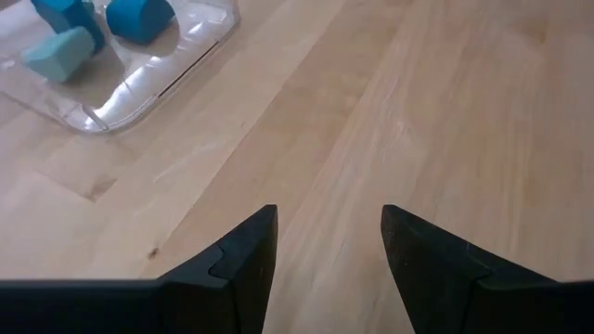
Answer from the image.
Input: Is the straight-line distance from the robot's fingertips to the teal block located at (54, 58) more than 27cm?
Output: no
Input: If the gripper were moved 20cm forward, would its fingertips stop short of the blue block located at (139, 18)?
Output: no
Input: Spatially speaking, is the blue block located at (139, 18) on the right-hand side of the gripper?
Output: no
